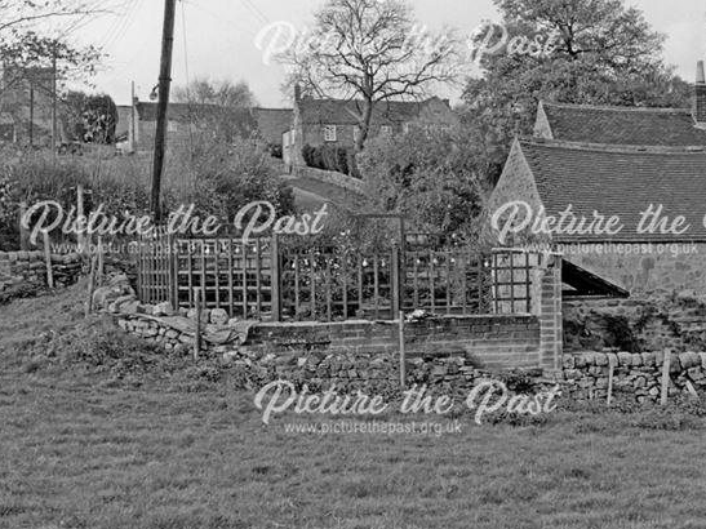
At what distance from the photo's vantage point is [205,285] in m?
15.7

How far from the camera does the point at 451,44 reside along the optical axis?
1654 inches

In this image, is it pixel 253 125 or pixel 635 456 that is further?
pixel 253 125

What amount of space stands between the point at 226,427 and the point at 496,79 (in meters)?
27.2

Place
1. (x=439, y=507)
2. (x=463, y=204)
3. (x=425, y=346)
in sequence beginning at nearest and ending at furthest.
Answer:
(x=439, y=507) → (x=425, y=346) → (x=463, y=204)

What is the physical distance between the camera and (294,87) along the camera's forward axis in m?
45.5

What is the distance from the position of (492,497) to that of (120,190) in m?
20.7

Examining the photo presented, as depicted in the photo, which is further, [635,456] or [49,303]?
[49,303]

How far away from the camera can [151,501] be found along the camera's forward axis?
28.8 feet

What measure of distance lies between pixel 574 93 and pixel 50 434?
28.3 meters

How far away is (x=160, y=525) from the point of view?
8.22 m

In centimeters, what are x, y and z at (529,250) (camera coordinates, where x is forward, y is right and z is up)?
(1575, 292, 22)

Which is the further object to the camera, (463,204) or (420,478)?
(463,204)

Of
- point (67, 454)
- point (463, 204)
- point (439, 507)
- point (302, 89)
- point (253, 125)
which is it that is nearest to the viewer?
point (439, 507)

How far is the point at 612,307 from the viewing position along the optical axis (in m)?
19.3

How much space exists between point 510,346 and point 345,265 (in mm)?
2875

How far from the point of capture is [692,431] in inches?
495

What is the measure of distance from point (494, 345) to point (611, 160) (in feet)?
28.6

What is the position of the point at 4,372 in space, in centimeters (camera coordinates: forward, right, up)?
(1393, -488, -150)

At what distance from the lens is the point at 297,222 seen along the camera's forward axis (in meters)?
23.2

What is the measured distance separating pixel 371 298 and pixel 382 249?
83 centimetres

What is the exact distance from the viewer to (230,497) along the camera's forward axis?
8.96 meters

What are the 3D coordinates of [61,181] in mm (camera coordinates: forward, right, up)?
(26722, -7926, 2283)
